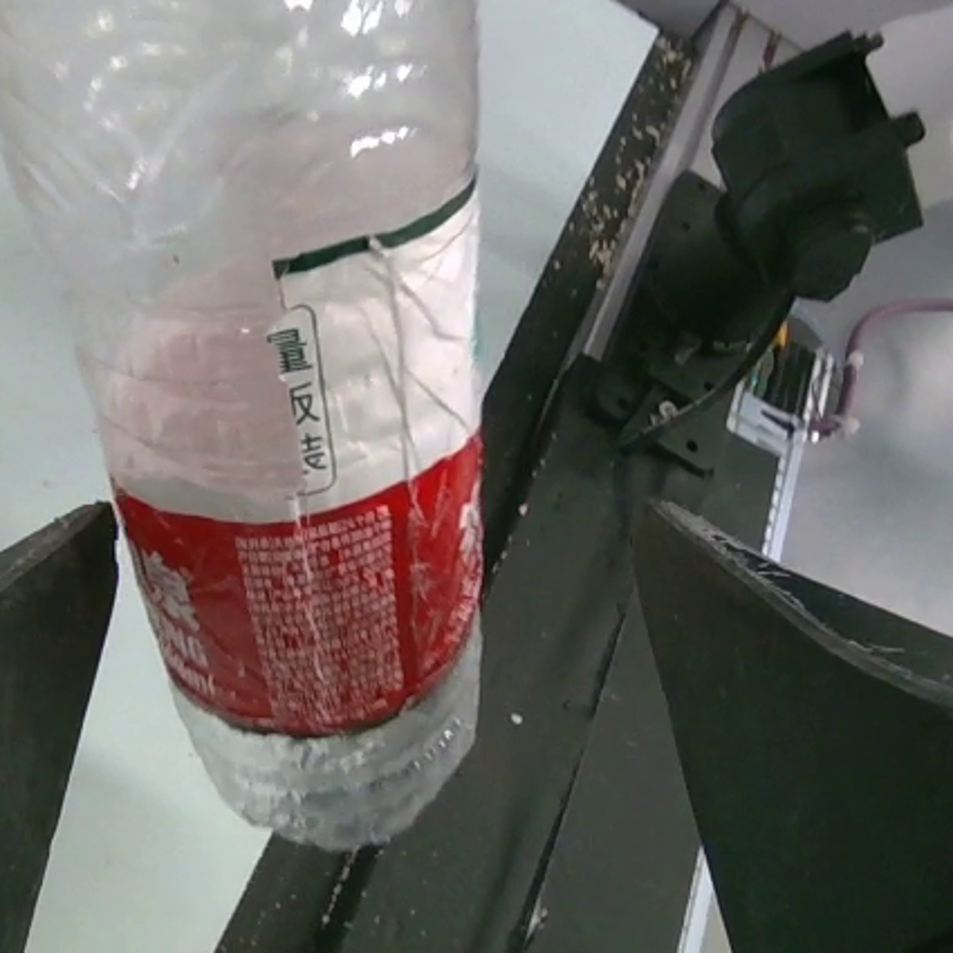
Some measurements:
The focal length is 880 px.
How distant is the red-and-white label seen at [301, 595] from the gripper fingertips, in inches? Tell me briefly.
Straight-line range from the fingertips to the red-and-white label seen at [301, 595]: 1.1 inches.
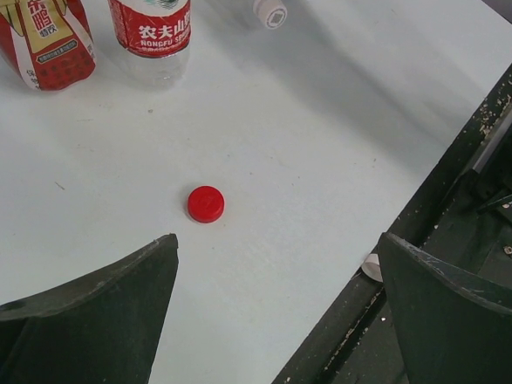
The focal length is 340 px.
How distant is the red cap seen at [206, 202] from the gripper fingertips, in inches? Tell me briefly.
Straight-line range from the fingertips to the red cap seen at [206, 202]: 6.3 inches.
